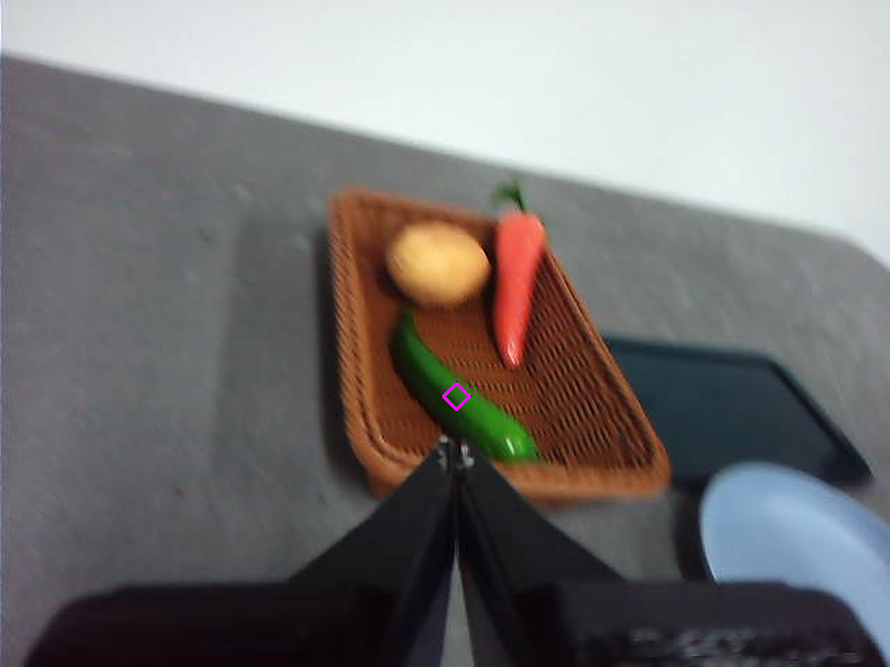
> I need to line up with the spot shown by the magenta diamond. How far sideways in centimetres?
0.1 centimeters right.
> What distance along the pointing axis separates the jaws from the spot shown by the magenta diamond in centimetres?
About 24.3 centimeters.
